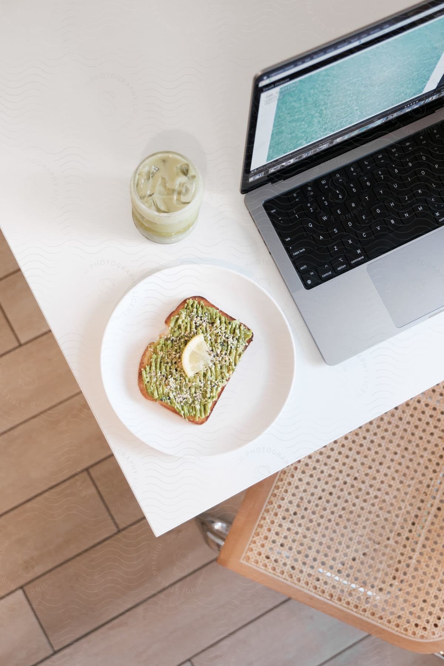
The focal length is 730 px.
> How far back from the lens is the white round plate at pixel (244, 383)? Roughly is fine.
~34 in
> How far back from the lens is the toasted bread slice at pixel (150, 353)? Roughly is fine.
~33 in
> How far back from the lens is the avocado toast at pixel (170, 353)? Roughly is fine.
~33 in
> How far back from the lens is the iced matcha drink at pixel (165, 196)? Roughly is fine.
~32 in
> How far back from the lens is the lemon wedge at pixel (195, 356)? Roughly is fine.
~33 in
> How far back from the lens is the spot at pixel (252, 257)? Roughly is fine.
~35 in
